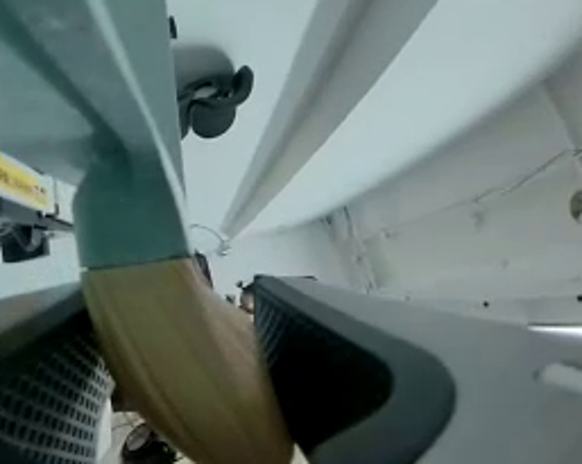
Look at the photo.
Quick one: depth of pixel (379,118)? 120.1cm
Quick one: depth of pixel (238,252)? 468.8cm
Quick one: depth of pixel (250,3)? 59.0cm
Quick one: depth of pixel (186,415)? 8.7cm
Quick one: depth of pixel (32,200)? 14.5cm
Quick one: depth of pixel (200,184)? 187.7cm
